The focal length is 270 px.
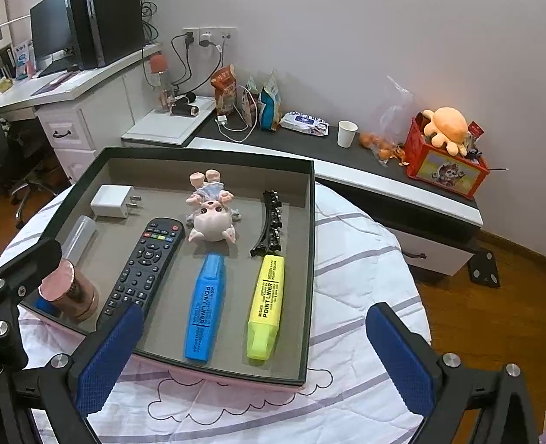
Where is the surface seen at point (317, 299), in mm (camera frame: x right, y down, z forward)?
(43, 75, 248)

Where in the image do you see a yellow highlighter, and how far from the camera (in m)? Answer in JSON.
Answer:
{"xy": [267, 305], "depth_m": 0.224}

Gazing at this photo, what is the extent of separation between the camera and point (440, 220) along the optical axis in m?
0.861

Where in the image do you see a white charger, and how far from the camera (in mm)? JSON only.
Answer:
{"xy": [112, 201], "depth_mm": 279}

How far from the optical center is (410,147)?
36.78 inches

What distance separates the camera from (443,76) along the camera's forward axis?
75.8cm

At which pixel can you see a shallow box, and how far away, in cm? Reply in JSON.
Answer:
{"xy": [308, 262], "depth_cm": 21.9}

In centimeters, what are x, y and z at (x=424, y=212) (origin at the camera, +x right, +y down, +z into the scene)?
(55.1, -3.8, 85.6)

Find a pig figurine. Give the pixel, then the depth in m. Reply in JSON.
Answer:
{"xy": [211, 217], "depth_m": 0.257}

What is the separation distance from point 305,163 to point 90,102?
33.51 inches

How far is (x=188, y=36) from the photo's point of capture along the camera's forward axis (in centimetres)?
89.5

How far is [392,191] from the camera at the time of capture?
84.4 cm

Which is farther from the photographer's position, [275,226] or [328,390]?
[275,226]

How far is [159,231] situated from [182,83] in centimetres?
108.3

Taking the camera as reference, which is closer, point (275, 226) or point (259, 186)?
point (275, 226)

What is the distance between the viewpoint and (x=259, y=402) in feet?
0.598

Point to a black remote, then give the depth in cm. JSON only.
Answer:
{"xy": [146, 264], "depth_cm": 23.9}

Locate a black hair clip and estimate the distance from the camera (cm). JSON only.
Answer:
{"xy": [271, 223], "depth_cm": 29.0}

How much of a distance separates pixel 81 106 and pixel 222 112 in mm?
581

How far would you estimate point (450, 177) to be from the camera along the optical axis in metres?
0.841

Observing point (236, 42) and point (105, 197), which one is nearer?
point (105, 197)

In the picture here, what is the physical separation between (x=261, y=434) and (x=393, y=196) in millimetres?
835

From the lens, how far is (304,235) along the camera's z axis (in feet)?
0.922
